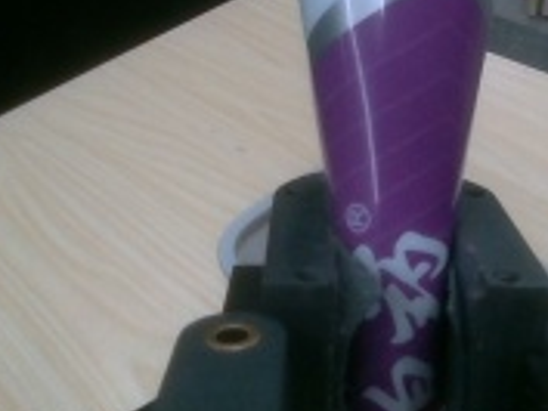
(1) Is point x=397, y=353 more than 1.8 inches from where the picture was taken?
A: No
B: Yes
Solution: B
(2) How far away does point x=23, y=313 sit from the point where this was shot?
A: 15.3 inches
B: 3.4 inches
C: 9.3 inches
D: 5.6 inches
Solution: A
(3) How far is point x=143, y=156 from where the picture was taken?
A: 13.3 inches
B: 18.8 inches
C: 9.4 inches
Solution: B
